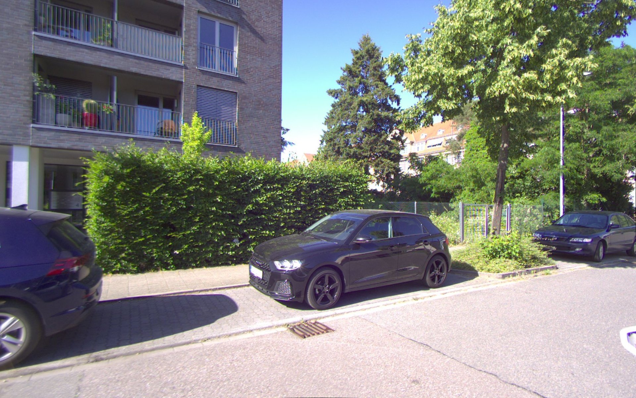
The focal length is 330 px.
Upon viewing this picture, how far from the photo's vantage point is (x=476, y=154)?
20652 mm

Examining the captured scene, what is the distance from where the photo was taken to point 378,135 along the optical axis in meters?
36.0

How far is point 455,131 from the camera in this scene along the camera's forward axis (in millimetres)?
22822

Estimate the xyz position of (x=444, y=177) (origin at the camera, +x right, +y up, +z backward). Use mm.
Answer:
(8192, 1512, -21506)

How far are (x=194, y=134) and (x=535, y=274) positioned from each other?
967cm

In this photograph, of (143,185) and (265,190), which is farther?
(265,190)

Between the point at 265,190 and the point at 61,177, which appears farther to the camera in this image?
the point at 61,177

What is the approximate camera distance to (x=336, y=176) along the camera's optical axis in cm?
937

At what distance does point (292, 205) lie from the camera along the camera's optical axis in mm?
9176

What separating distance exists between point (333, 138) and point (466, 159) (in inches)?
715

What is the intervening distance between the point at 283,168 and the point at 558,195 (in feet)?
47.8

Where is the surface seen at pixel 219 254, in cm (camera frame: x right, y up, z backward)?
(-245, -124, -788)

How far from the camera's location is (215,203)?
7.75 m

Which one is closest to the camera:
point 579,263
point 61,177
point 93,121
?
point 579,263

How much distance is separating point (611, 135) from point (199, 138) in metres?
18.1

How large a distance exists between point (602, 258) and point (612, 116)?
1294cm

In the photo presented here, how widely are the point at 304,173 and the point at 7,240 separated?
637cm

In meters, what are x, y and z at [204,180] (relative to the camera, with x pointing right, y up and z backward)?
(-2.70, 0.47, -7.61)

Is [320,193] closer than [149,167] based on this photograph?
No

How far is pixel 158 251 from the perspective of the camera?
23.6ft

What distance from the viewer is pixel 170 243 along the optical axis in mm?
7297

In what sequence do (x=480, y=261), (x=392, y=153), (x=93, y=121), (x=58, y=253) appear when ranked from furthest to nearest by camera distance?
1. (x=392, y=153)
2. (x=93, y=121)
3. (x=480, y=261)
4. (x=58, y=253)

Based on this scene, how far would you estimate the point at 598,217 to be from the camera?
11.5m
